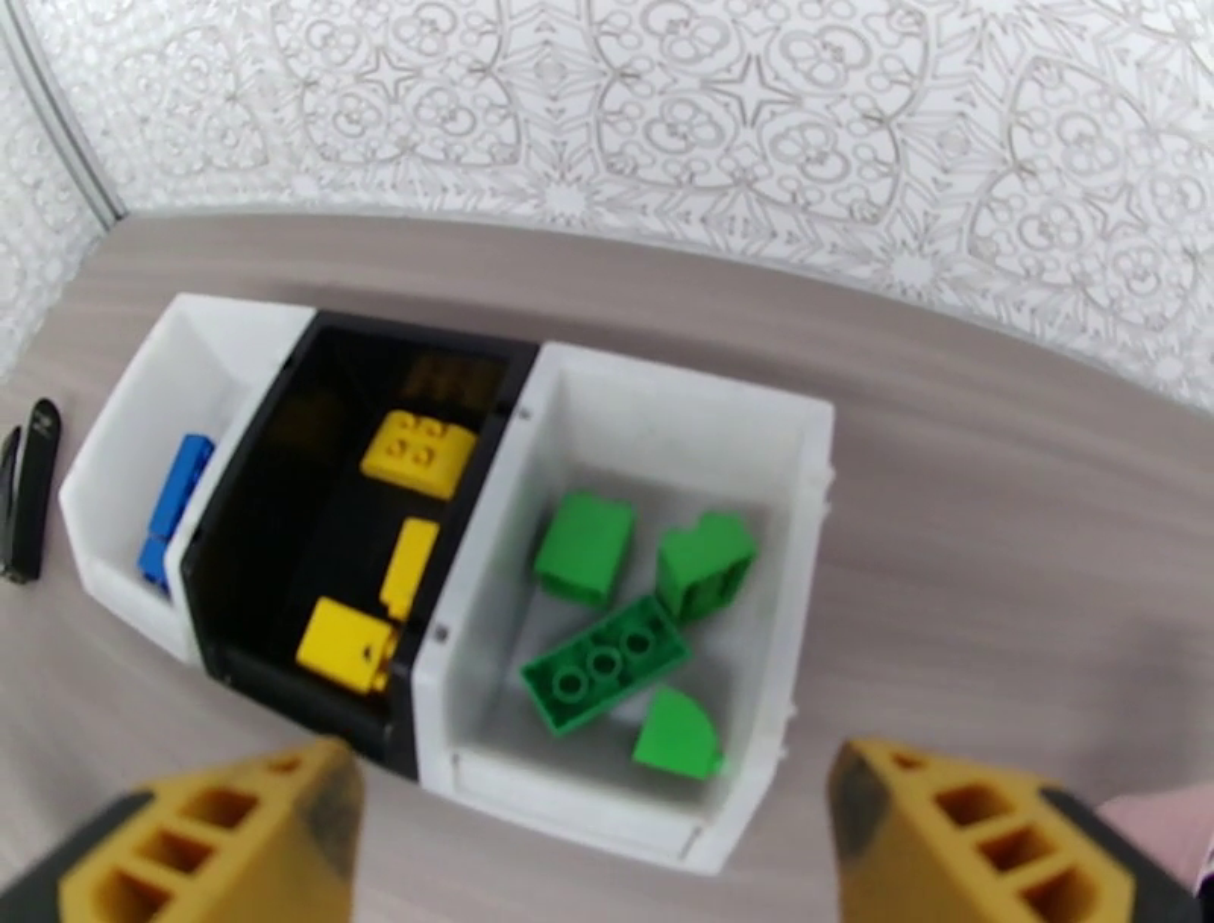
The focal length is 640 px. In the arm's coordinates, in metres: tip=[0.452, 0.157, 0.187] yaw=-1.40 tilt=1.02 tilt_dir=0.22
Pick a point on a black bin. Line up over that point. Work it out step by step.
Black bin: pixel (258, 577)
Where the gripper would land: (639, 795)
Gap right in the picture ≈ -0.176 m
Gap up in the picture ≈ 0.088 m
Picture right, in the arm's axes = (cos(yaw), sin(yaw)) = (cos(-1.40), sin(-1.40)) = (0.170, -0.985)
Picture up, in the arm's axes = (-sin(yaw), cos(yaw)) = (0.985, 0.170)
Move = gap right * picture right + gap up * picture up = -0.176 * (0.170, -0.985) + 0.088 * (0.985, 0.170) = (0.057, 0.188) m
Target = tip + move = (0.452, 0.157) + (0.057, 0.188) = (0.509, 0.345) m
Distance to move = sqrt(0.057^2 + 0.188^2) = 0.196 m
Lined up before the move (within 0.02 m)? 0.196 >= 0.02, so no
